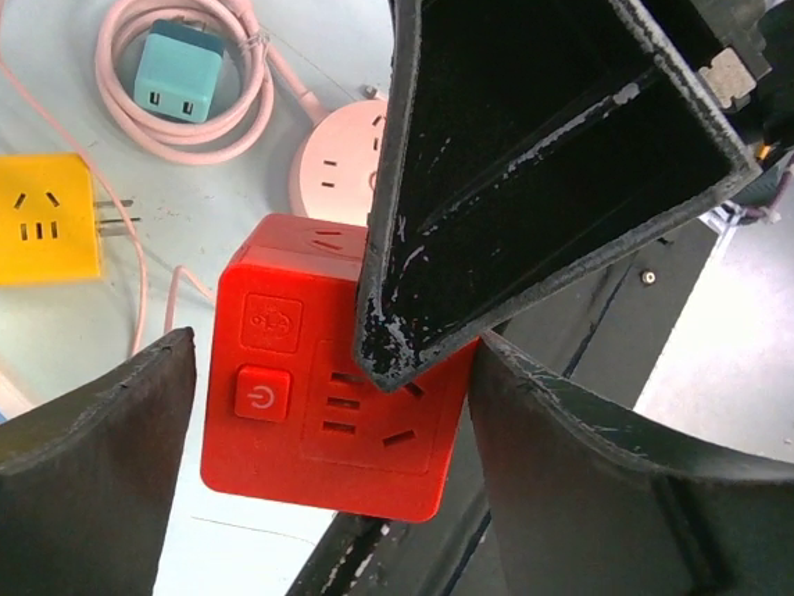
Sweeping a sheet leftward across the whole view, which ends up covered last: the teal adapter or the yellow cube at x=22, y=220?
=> the yellow cube
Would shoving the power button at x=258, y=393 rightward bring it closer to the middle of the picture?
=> yes
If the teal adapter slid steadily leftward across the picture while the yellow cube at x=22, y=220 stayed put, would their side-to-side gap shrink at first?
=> yes
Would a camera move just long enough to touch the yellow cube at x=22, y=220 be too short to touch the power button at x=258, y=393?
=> no
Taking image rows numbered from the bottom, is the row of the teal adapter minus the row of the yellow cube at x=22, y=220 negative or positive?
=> positive
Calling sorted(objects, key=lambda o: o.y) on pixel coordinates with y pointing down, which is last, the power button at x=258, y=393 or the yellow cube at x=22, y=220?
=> the power button
